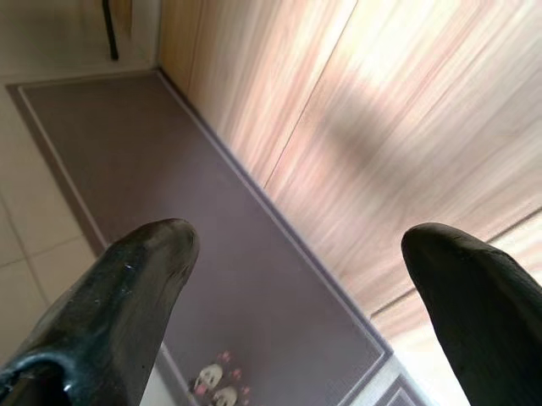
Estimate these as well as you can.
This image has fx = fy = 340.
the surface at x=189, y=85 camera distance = 99.4 cm
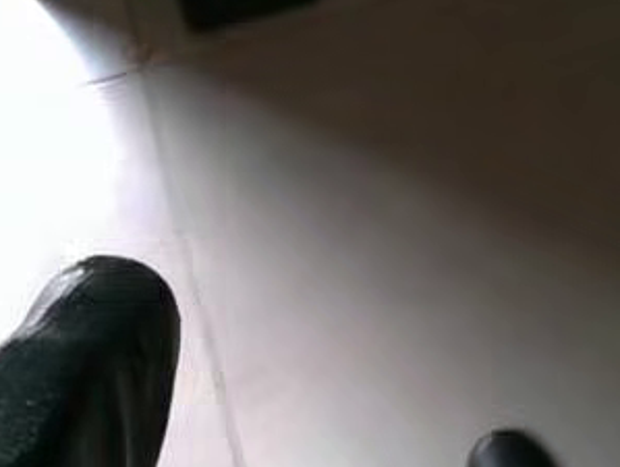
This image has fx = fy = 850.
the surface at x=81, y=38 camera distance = 74.4 cm
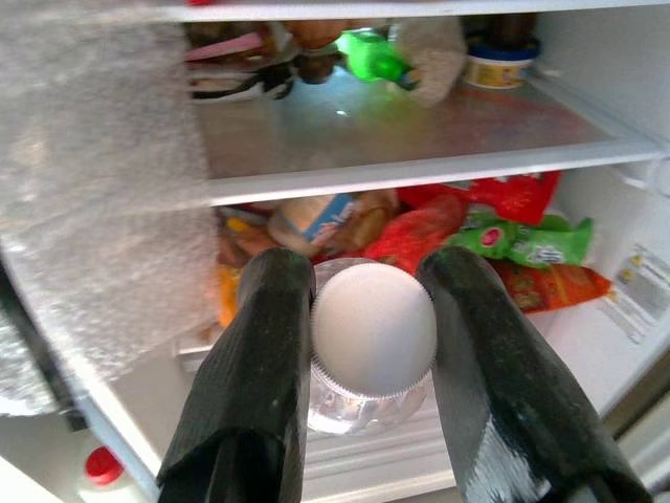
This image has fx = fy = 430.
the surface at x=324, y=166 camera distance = 42.5 cm
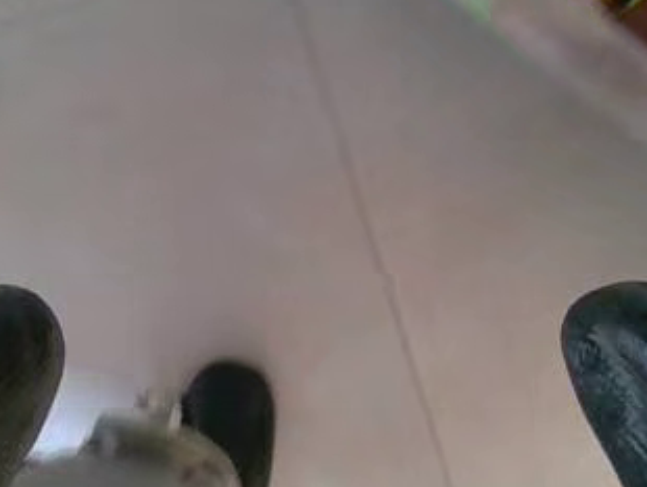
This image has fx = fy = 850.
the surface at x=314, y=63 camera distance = 64.5 cm
